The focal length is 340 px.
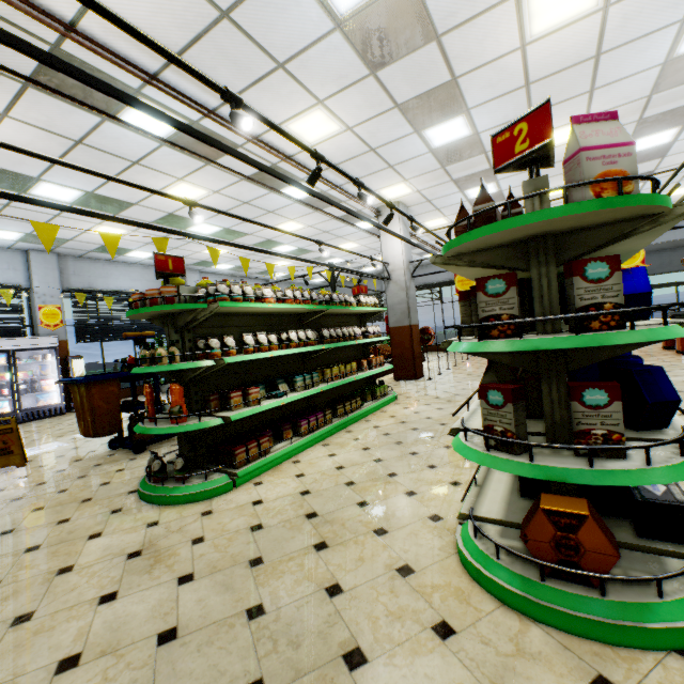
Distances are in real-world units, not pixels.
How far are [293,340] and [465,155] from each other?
5783 mm

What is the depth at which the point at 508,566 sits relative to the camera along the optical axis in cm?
180

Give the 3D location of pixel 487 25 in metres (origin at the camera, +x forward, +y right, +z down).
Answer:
(4.14, 1.76, -3.83)

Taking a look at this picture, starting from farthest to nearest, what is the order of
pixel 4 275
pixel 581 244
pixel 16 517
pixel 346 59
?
pixel 4 275, pixel 346 59, pixel 16 517, pixel 581 244

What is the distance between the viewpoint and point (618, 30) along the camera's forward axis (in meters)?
4.42

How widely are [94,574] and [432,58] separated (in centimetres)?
649

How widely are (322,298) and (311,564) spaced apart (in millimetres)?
3976

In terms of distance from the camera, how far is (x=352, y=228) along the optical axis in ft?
37.6

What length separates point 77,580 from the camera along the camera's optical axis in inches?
90.1

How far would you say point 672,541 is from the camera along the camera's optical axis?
1.85m

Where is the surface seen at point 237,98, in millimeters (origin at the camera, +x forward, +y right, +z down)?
(2625, -800, -1866)

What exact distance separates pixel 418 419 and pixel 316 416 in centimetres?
167

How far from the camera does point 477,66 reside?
479 cm

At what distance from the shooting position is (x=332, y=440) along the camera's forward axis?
4793 millimetres

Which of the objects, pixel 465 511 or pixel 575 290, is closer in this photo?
pixel 575 290

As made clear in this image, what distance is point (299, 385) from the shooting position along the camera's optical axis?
468 centimetres

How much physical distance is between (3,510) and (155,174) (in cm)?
600

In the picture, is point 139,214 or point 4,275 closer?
point 139,214

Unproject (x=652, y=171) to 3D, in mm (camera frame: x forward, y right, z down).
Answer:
(9242, 8390, -4607)

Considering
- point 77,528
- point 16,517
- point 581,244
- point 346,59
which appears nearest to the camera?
point 581,244

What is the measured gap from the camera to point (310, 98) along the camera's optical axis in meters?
5.09

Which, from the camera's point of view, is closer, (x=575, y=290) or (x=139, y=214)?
(x=575, y=290)

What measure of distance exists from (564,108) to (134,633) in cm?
861
